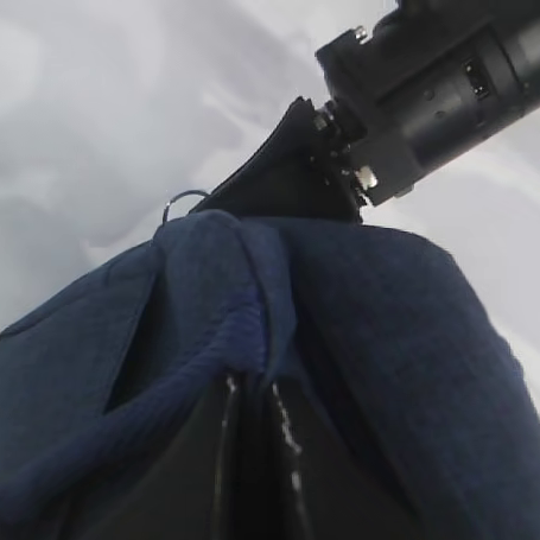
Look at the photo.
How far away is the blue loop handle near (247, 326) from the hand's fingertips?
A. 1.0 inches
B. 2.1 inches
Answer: A.
